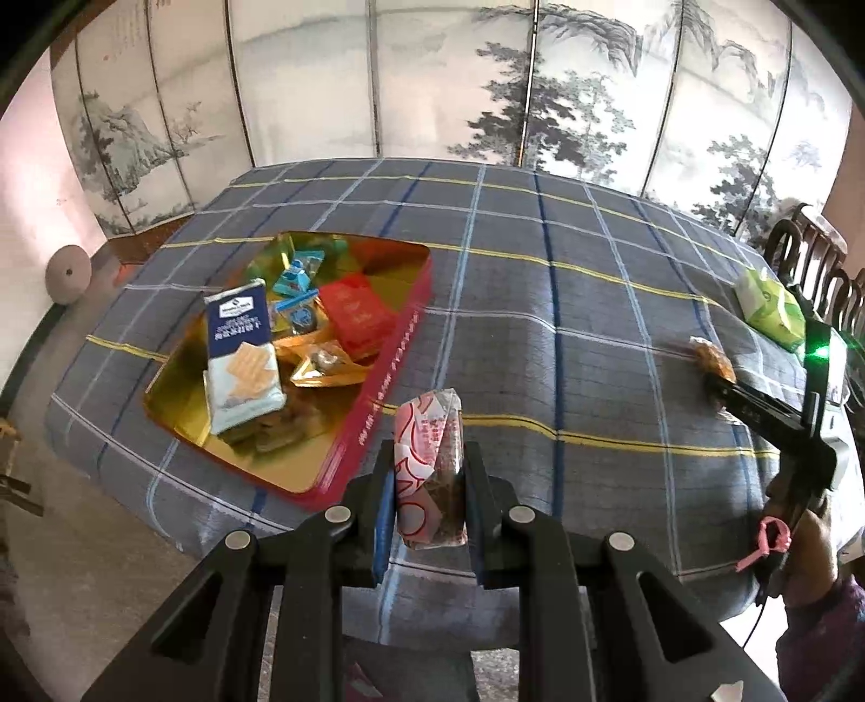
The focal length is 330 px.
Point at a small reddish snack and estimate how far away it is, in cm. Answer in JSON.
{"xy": [361, 320], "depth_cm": 27.8}
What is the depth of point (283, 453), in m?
0.225
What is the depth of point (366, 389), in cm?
20.1
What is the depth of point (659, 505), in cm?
19.5
